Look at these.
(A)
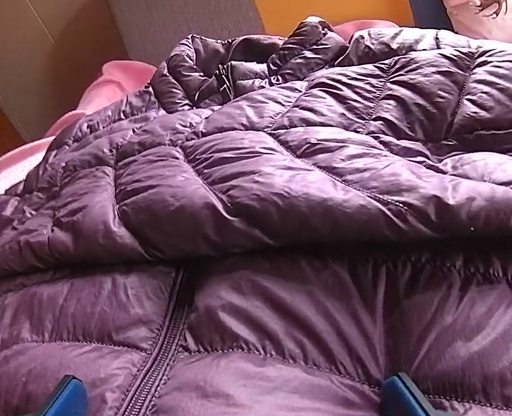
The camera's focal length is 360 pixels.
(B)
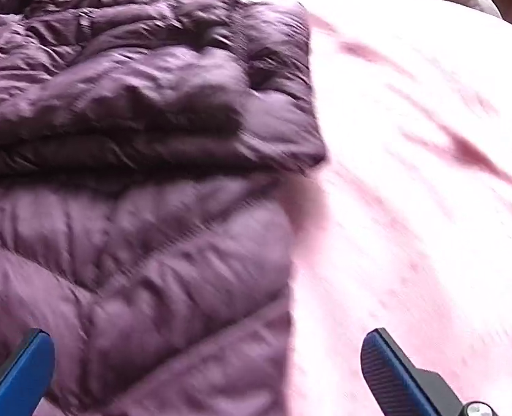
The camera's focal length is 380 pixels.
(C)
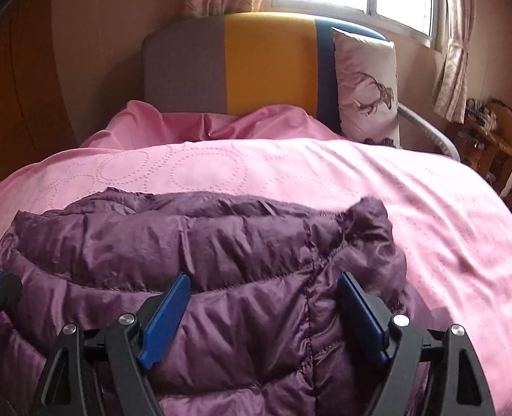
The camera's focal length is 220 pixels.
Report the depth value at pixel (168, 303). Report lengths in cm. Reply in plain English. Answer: 8.5 cm from the camera.
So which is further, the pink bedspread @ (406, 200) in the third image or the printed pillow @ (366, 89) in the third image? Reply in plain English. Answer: The printed pillow is the more distant one.
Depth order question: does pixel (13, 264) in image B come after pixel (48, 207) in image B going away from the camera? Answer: nope
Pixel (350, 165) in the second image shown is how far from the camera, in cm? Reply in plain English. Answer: Approximately 20.3 cm.
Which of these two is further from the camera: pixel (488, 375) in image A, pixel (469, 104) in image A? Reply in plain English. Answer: Farther: pixel (469, 104) in image A
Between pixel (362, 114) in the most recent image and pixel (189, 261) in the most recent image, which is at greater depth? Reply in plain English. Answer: Farther: pixel (362, 114) in the most recent image
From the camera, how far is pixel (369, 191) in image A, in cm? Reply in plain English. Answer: That's 12.8 cm.
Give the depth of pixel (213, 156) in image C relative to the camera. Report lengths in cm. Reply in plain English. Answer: 33.9 cm or so.
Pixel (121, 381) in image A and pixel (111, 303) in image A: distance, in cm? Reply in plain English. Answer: About 3.8 cm apart.
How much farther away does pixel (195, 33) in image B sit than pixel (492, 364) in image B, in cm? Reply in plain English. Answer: I'd say 7.2 cm.
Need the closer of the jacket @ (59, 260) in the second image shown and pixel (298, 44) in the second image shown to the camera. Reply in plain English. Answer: It's the jacket @ (59, 260) in the second image shown.
